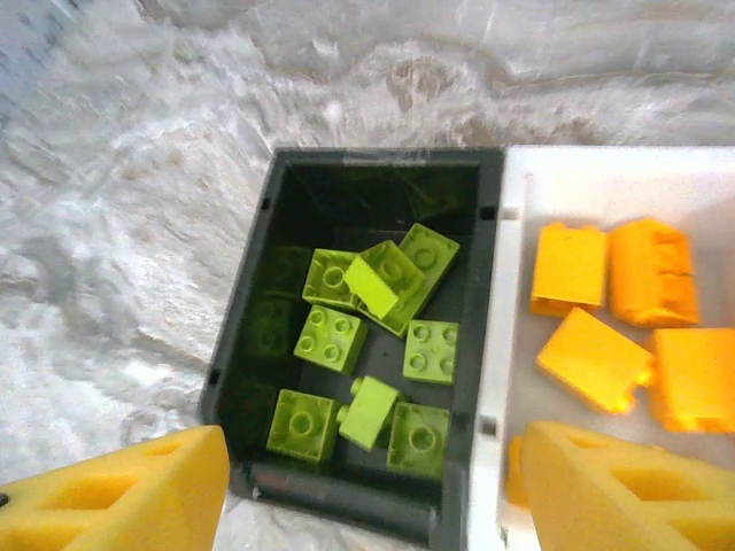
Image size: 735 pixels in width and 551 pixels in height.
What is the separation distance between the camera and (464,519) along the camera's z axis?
0.581ft

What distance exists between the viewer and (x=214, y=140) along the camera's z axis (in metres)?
0.37

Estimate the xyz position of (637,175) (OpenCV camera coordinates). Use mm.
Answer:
(114, -43, 189)

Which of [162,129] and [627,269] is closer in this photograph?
[627,269]

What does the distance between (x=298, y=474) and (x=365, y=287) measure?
96 millimetres

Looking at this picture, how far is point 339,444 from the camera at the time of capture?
250 mm

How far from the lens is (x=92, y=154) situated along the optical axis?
16.01 inches

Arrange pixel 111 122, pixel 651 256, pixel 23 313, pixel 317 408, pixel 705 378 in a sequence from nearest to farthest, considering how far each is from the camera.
pixel 705 378
pixel 651 256
pixel 317 408
pixel 23 313
pixel 111 122

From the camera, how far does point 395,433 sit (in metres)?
0.23

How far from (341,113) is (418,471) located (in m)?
0.26

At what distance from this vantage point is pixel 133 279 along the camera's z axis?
0.34 m

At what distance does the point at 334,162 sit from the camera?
0.747 ft

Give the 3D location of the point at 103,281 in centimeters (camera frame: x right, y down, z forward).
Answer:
(-20.7, 0.5, 34.8)

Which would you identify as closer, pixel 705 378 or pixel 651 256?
pixel 705 378

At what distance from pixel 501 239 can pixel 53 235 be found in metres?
0.38

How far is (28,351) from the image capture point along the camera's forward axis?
34.5 centimetres

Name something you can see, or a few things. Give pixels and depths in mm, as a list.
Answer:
- white bin [597, 183]: 198 mm

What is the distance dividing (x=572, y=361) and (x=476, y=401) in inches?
2.56
